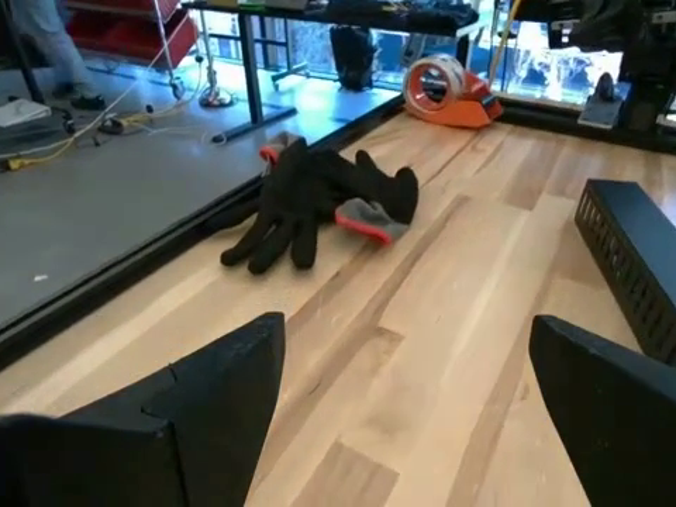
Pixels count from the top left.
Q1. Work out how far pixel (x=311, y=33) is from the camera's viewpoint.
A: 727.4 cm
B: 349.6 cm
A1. B

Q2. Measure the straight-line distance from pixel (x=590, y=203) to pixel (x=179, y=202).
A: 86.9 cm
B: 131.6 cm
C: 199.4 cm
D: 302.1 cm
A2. C

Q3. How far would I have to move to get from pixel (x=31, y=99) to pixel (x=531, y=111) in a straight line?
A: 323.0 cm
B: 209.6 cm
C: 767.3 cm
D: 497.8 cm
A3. A

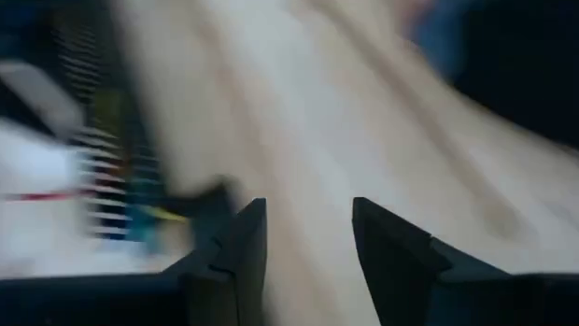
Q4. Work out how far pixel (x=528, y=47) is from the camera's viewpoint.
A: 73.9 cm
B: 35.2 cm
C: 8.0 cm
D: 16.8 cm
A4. D

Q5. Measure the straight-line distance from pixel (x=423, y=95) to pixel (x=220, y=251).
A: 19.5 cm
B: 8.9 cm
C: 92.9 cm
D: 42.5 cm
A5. A

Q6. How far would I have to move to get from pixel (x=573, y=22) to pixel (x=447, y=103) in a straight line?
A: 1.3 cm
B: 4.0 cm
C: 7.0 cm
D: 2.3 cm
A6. C

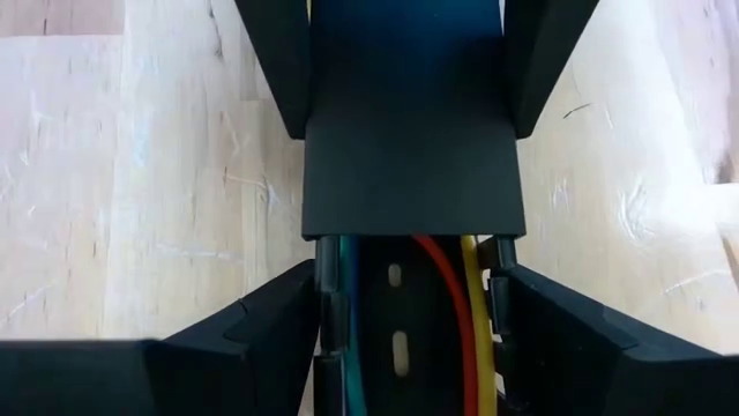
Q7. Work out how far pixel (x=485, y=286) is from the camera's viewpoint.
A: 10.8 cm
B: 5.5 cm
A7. A

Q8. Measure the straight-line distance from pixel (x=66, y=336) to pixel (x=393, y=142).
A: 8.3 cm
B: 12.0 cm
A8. B

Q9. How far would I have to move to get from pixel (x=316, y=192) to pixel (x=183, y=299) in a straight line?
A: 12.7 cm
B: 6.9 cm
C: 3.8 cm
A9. B

